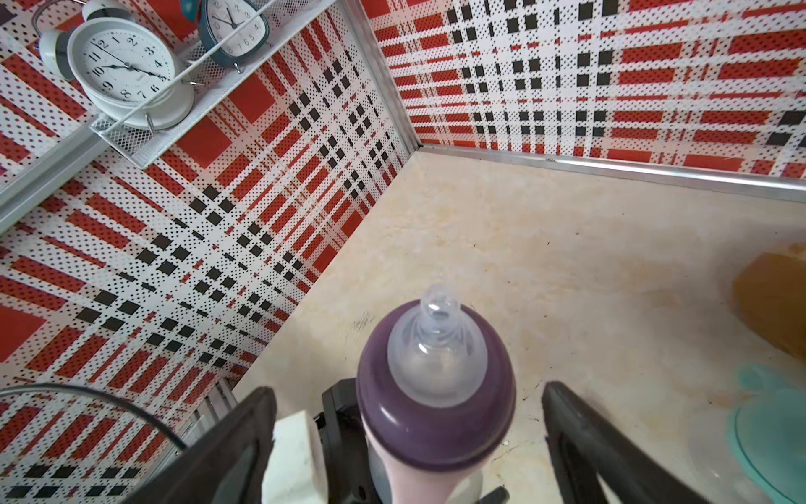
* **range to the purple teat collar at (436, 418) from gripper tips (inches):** 0.4
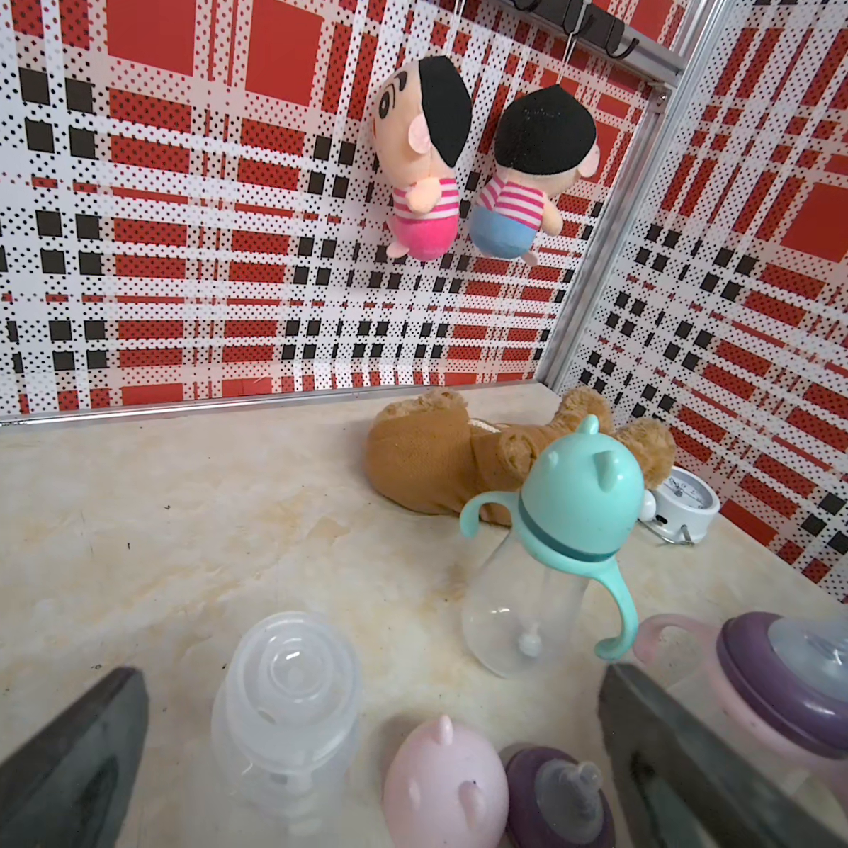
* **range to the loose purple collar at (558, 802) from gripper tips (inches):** 10.0
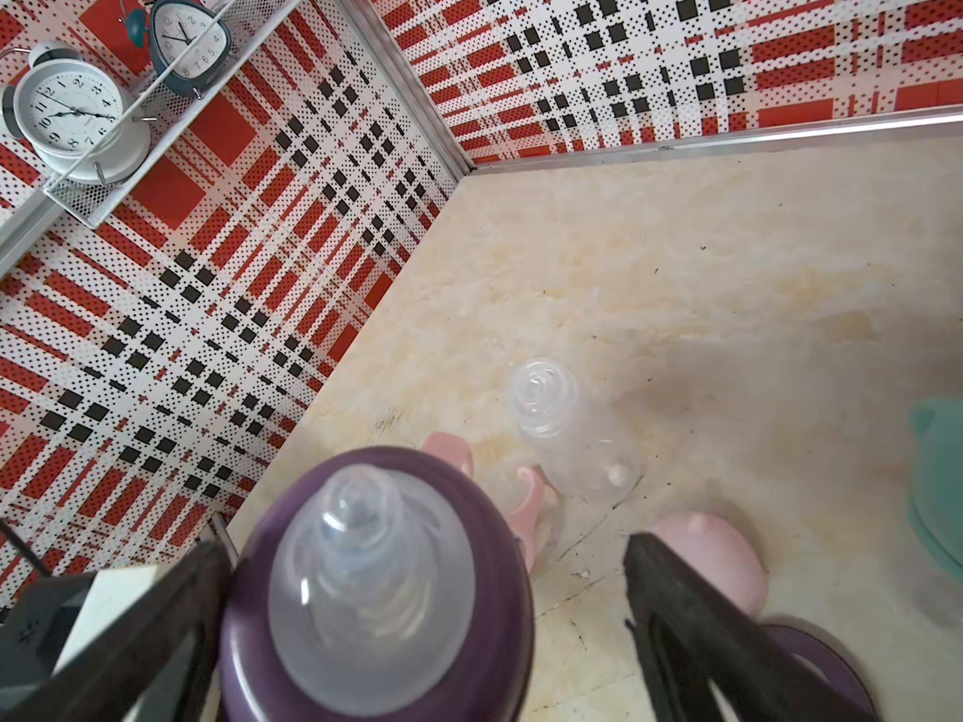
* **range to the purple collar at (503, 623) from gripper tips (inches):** 0.7
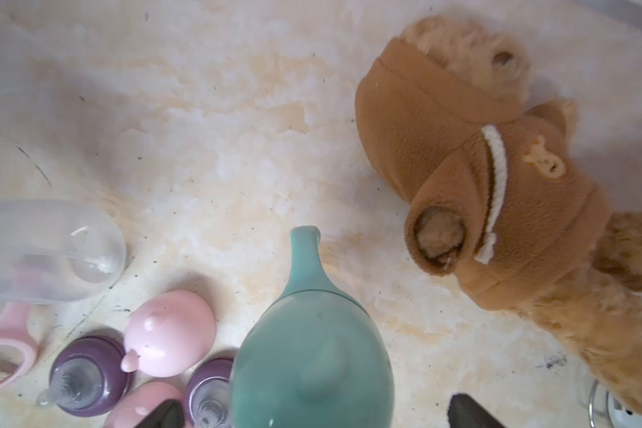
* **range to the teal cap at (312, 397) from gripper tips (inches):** 0.3
